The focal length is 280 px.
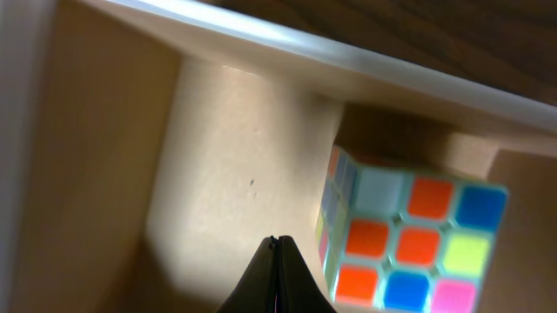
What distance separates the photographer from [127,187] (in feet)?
0.47

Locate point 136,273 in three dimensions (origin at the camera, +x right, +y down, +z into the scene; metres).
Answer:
(-0.087, 0.073, 0.174)

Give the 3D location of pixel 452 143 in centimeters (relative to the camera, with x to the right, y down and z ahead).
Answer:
(9.7, -0.7, 15.4)

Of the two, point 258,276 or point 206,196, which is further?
point 206,196

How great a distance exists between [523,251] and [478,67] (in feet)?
0.36

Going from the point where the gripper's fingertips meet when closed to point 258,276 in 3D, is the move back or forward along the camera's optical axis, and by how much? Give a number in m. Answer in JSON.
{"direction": "back", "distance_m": 0.026}

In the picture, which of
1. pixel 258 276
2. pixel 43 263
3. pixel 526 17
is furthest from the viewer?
pixel 526 17

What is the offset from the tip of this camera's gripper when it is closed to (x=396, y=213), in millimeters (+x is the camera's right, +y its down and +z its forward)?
(45, -13, 10)

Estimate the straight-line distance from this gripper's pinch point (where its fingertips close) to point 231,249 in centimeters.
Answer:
8.2

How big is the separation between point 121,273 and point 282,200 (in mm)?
102

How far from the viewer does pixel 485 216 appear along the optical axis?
0.345 feet

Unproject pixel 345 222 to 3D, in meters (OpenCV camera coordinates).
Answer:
(0.026, 0.025, 0.106)

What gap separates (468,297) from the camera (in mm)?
111

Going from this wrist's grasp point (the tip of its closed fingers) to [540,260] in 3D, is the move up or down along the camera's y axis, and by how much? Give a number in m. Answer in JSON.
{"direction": "down", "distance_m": 0.026}

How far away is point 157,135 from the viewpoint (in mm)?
157

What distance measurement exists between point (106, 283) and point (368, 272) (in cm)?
13.5

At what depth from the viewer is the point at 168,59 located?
0.468 feet

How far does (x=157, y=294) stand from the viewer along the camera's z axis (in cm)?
17.5

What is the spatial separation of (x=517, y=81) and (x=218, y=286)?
0.674 ft

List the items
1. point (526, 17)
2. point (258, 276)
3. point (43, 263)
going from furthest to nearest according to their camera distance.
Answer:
point (526, 17)
point (43, 263)
point (258, 276)

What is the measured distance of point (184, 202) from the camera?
167 millimetres

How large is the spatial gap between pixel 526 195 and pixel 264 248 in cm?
16.1

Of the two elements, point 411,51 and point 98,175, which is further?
point 411,51

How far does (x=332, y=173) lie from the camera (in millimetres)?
144

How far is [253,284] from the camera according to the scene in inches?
2.58

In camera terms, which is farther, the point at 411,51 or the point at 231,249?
the point at 231,249

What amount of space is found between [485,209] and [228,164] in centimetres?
12.1
